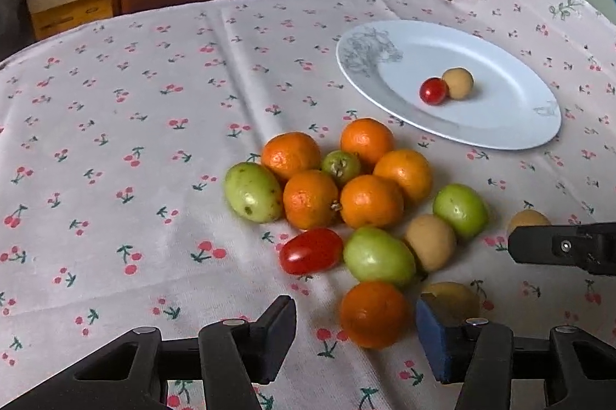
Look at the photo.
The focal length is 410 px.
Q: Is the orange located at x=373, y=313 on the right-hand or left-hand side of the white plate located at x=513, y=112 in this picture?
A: left
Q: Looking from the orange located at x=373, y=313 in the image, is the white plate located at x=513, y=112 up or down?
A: up
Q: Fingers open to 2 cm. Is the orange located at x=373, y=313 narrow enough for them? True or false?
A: False.
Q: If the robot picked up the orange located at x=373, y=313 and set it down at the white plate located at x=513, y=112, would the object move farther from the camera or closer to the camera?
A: farther
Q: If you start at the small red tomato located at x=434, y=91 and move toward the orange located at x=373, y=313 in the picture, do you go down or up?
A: down
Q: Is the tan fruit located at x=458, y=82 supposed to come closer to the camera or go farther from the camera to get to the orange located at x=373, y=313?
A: closer
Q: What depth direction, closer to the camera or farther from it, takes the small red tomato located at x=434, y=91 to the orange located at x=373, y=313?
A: closer
